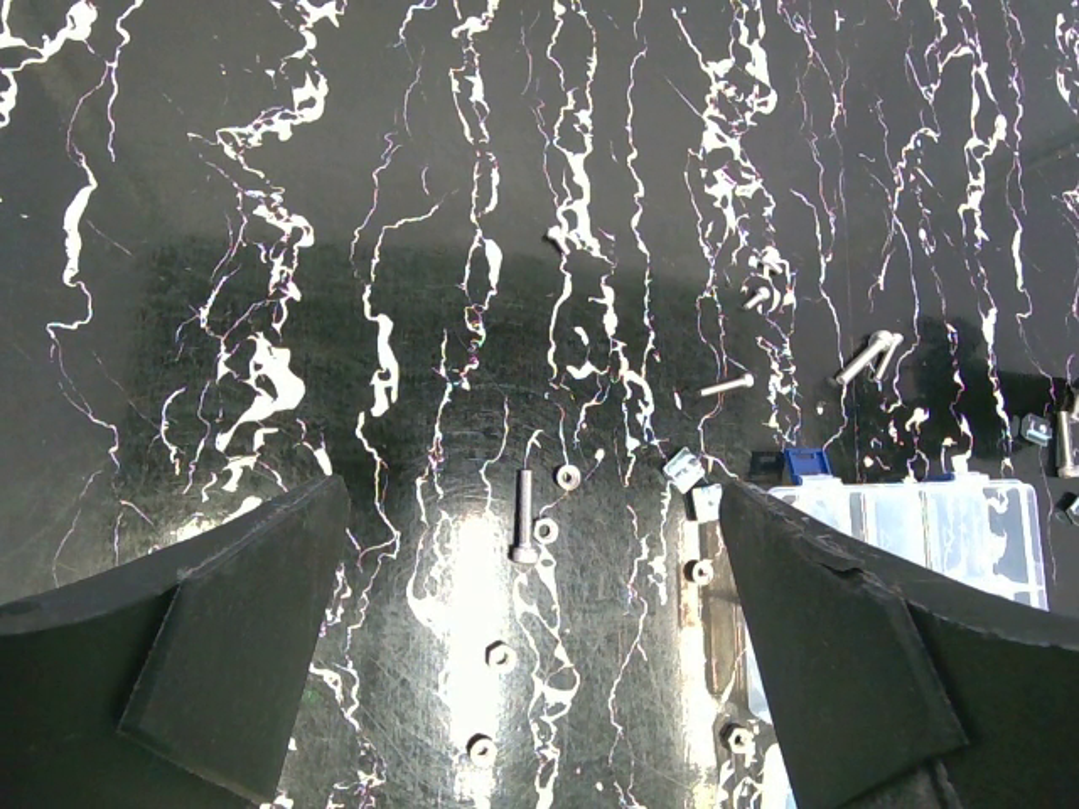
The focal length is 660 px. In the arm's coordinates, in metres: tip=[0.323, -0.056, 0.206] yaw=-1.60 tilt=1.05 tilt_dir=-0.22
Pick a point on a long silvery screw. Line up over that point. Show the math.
Long silvery screw: at (882, 337)
Where the gripper would land: (415, 503)
Gap right in the image ~ 0.298 m
Gap up in the image ~ 0.112 m
Image right, in the arm's axes = (cos(yaw), sin(yaw)) = (cos(-1.60), sin(-1.60)) = (-0.029, -1.000)
Image up, in the arm's axes = (-sin(yaw), cos(yaw)) = (1.000, -0.029)
Move = gap right * image right + gap up * image up = 0.298 * (-0.029, -1.000) + 0.112 * (1.000, -0.029) = (0.103, -0.301) m
New position = tip + move = (0.323, -0.056) + (0.103, -0.301) = (0.426, -0.357) m
Length of the move = sqrt(0.103**2 + (-0.301)**2) = 0.318 m
Lined up already (within 0.02 m)? 0.318 >= 0.02, so no
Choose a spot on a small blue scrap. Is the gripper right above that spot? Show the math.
Small blue scrap: at (803, 462)
Where the gripper would land: (415, 503)
Gap right in the image ~ 0.222 m
Gap up in the image ~ 0.028 m
Image right, in the arm's axes = (cos(yaw), sin(yaw)) = (cos(-1.60), sin(-1.60)) = (-0.029, -1.000)
Image up, in the arm's axes = (-sin(yaw), cos(yaw)) = (1.000, -0.029)
Move = gap right * image right + gap up * image up = 0.222 * (-0.029, -1.000) + 0.028 * (1.000, -0.029) = (0.022, -0.223) m
New position = tip + move = (0.323, -0.056) + (0.022, -0.223) = (0.345, -0.279) m
Length of the move = sqrt(0.022**2 + (-0.223)**2) = 0.224 m
Lined up (within 0.02 m)? 0.224 >= 0.02, so no
